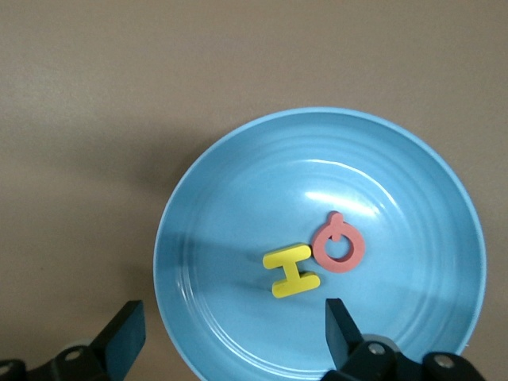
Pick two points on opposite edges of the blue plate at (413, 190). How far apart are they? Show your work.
True size ≈ 19.2 cm
Opposite edges: (154, 273), (475, 212)
Size in pixels = sqrt((475 - 154)^2 + (273 - 212)^2) = 327 px
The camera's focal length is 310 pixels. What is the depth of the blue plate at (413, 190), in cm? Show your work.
Depth = focal length * true size / size in pixels = 310 * 19.2 / 327 = 18.2 cm
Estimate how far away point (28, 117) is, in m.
0.207
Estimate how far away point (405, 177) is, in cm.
19.1
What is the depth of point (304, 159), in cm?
19.7
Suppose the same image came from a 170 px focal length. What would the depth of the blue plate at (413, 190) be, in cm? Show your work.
Depth = focal length * true size / size in pixels = 170 * 19.2 / 327 = 10.0 cm
